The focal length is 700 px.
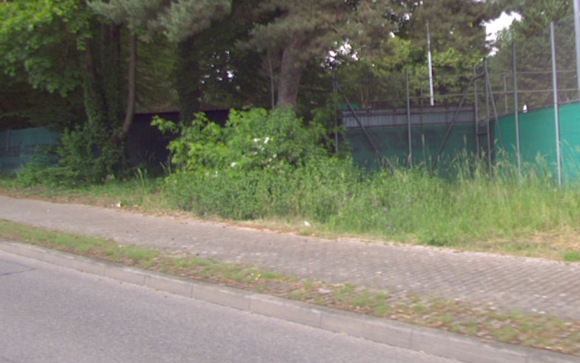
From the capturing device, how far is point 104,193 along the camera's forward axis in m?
19.2

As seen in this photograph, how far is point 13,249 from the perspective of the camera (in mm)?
11568

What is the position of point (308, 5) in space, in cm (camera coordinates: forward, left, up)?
(1440, -41, 354)

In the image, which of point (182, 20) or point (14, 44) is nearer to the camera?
point (182, 20)

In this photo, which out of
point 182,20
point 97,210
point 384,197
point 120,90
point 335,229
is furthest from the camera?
point 120,90

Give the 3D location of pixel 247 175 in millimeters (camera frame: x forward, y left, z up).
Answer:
(13780, 780, 119)

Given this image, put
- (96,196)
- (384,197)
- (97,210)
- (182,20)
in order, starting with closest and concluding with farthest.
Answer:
(384,197), (182,20), (97,210), (96,196)

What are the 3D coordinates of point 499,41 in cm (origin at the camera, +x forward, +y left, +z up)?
(1457, -453, 293)

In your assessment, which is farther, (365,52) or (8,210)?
(8,210)

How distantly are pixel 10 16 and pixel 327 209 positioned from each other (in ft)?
28.4

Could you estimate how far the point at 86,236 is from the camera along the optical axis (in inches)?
449

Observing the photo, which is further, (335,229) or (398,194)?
(398,194)

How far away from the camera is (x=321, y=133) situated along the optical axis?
16708mm

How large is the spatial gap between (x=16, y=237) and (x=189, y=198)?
360cm

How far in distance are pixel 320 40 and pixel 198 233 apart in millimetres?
5013

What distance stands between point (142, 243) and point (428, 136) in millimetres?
14010

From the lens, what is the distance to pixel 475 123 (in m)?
22.8

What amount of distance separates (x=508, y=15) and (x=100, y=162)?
1343 centimetres

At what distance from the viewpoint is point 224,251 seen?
31.3 ft

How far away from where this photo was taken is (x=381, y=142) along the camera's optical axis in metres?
22.9

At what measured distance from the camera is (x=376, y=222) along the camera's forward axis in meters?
10.7

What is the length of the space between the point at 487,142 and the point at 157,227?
12.9 meters

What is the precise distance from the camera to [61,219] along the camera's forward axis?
15.1 m
